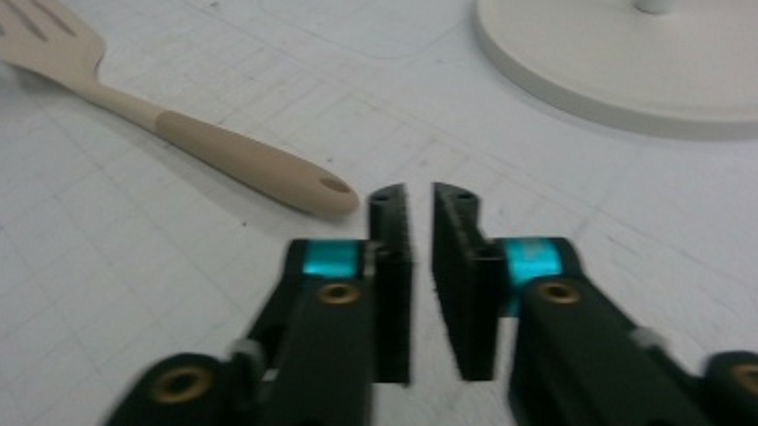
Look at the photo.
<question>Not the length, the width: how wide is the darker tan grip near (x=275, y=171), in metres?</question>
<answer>Around 0.019 m across.</answer>
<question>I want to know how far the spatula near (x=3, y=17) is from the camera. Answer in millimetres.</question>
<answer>I'd say 298 mm.</answer>
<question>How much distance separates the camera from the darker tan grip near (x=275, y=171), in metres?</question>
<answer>That's 0.189 m.</answer>
